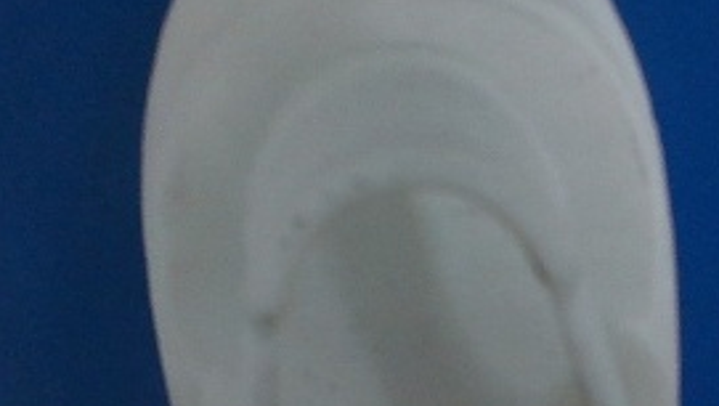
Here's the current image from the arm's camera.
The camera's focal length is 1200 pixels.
From where the picture was taken, the spot at pixel (x=553, y=189) is about 12.3 cm away.
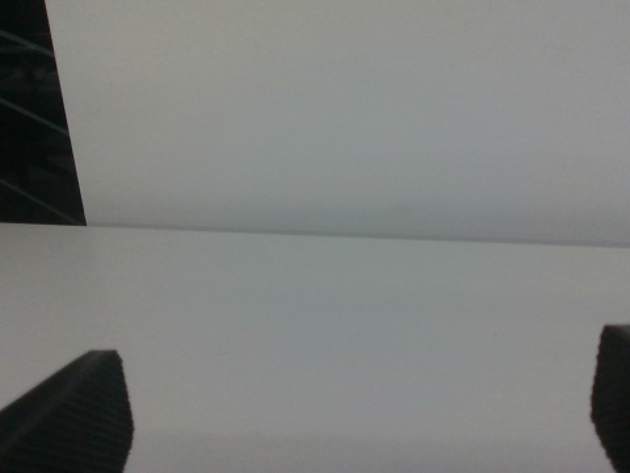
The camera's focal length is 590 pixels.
From where the picture was taken, the spot at pixel (x=440, y=418) is about 37.3 cm away.
